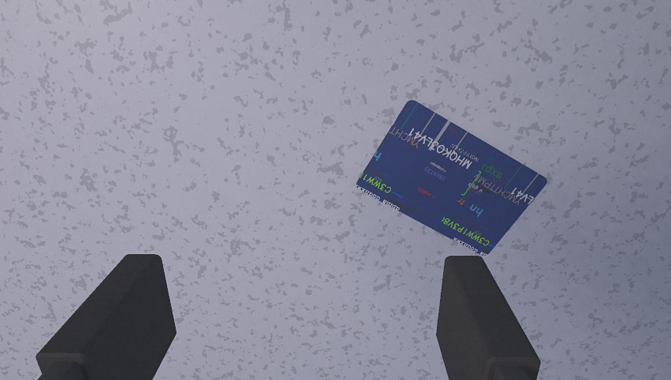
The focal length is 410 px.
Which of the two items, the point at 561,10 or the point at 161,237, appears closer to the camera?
the point at 561,10

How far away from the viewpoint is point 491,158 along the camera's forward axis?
8.27 inches

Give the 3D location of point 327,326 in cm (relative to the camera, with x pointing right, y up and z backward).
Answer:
(-0.5, -8.5, -25.6)

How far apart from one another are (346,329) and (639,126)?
19.3cm

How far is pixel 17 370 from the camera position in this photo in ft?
0.913

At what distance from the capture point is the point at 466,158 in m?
0.211

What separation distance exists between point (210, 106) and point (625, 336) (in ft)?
0.907

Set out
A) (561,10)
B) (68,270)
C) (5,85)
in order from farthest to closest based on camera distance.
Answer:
(68,270), (5,85), (561,10)

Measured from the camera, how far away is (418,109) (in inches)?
7.94

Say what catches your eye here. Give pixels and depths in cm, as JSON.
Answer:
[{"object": "card", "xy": [449, 179], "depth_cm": 21.5}]

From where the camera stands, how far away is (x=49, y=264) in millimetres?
245

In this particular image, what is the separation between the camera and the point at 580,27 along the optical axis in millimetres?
186

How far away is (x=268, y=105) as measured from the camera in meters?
0.204

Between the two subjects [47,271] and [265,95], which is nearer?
[265,95]

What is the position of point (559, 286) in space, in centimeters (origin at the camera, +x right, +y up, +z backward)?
(13.0, -5.6, -23.9)

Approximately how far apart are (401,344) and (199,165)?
0.537ft

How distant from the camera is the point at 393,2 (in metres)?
0.185

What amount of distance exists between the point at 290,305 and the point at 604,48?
21.2 centimetres
